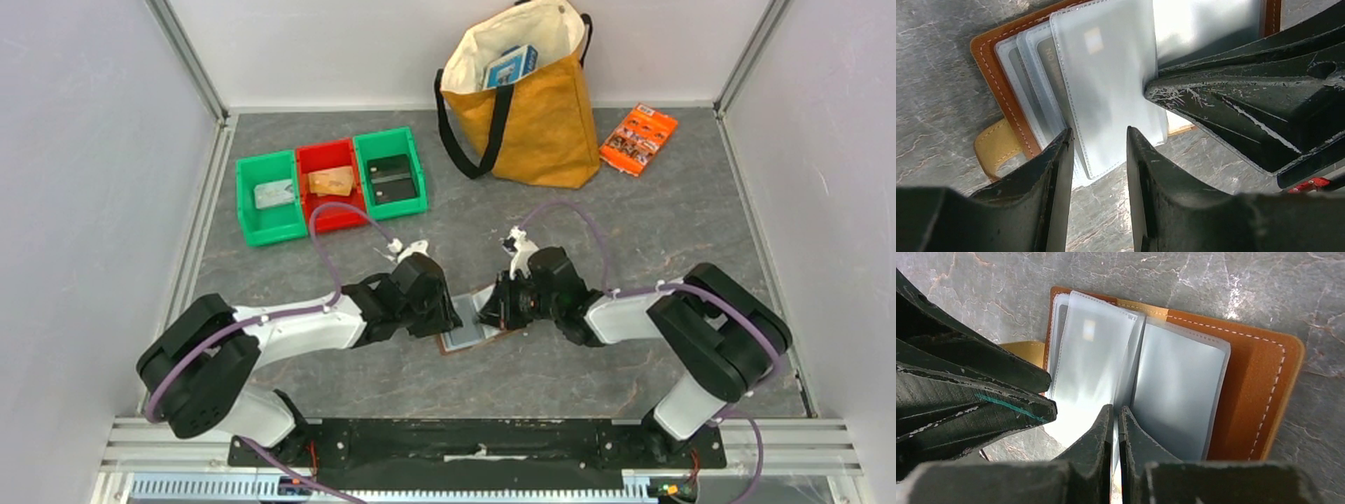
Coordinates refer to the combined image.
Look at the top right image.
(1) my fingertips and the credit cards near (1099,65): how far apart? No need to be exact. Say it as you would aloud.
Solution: Four centimetres
